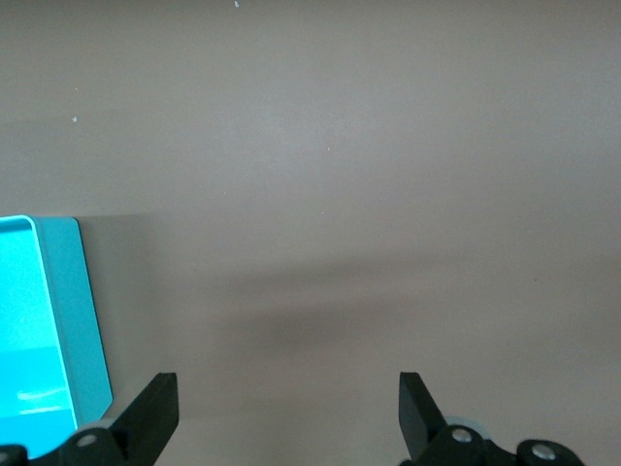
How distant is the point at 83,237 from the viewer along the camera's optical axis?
1.844 feet

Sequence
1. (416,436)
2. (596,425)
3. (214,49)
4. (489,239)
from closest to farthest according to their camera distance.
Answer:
(416,436)
(214,49)
(489,239)
(596,425)

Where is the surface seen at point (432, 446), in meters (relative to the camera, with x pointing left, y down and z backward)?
(-0.033, 0.058, -0.103)

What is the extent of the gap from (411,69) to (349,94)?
0.10 metres

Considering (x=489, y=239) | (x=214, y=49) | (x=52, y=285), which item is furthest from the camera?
(x=489, y=239)

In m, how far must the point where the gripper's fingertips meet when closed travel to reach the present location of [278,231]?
0.41

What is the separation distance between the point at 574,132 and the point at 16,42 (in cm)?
81.2

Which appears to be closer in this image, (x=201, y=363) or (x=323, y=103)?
(x=323, y=103)

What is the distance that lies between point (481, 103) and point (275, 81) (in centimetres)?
30.1

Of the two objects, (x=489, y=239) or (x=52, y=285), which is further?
(x=489, y=239)

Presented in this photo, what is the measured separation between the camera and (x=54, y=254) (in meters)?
0.49

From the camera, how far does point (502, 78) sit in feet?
1.77

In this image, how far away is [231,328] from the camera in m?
0.58

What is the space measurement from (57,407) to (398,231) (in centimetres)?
60.7

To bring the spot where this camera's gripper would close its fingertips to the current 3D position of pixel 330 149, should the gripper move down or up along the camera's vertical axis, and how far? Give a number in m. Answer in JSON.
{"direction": "up", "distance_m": 0.191}

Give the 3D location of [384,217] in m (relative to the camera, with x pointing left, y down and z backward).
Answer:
(-0.107, -0.029, -0.565)

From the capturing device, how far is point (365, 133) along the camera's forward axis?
54.7 cm

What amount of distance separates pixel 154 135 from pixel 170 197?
0.301 feet

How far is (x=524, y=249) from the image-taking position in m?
0.57

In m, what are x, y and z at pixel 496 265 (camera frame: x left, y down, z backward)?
(-0.282, 0.044, -0.578)

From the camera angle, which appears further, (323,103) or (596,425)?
(596,425)

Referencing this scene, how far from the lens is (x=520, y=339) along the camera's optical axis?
0.59 meters

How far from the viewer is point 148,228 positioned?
1.843ft

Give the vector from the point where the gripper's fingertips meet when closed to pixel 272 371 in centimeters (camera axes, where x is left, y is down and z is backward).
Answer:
(5.5, 15.1, -43.2)

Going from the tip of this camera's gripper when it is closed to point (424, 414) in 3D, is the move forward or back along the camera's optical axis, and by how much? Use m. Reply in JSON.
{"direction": "back", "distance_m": 0.047}

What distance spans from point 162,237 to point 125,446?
1.597 feet

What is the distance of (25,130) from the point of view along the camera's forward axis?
1.770 ft
